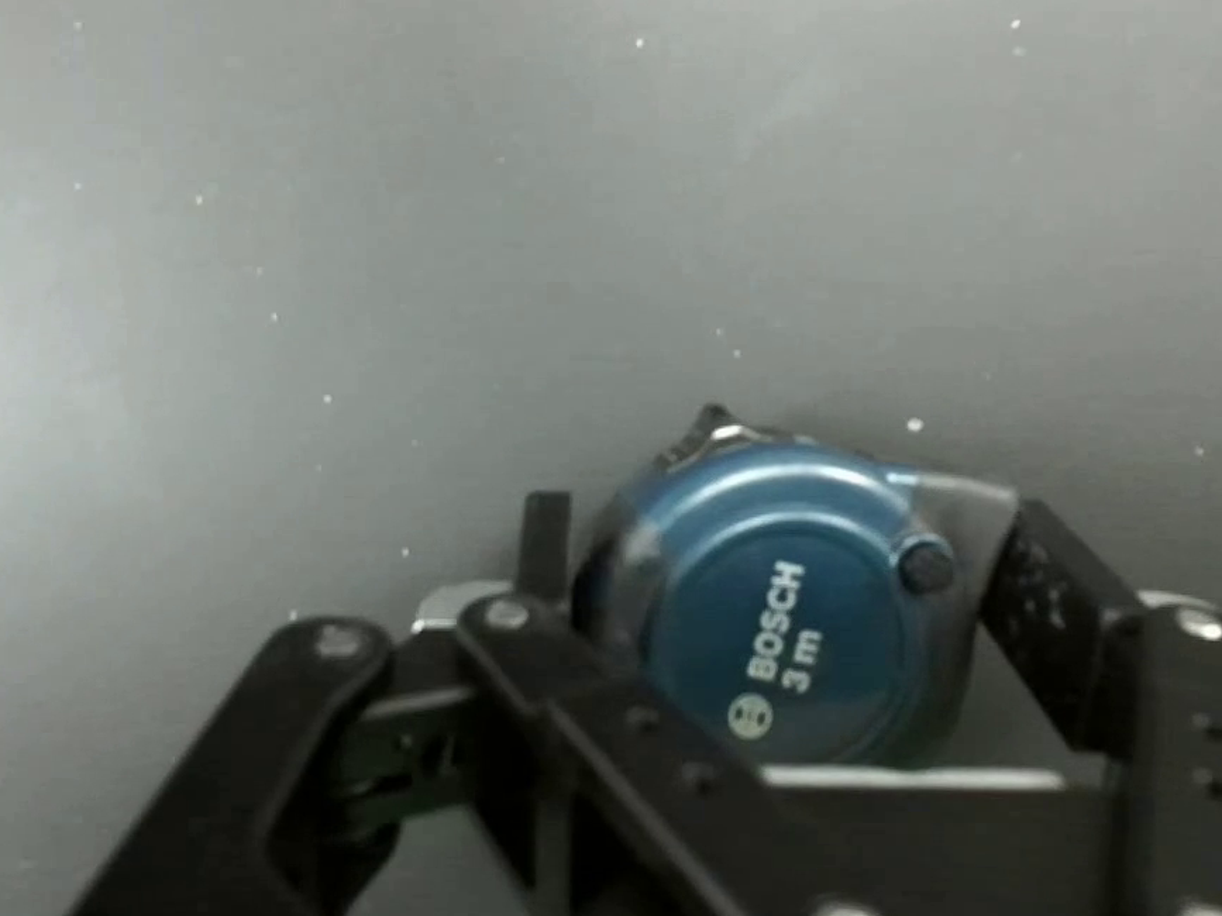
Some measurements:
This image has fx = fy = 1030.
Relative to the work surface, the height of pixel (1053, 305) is 0.0 centimeters.
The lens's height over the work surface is 19.2 centimeters.
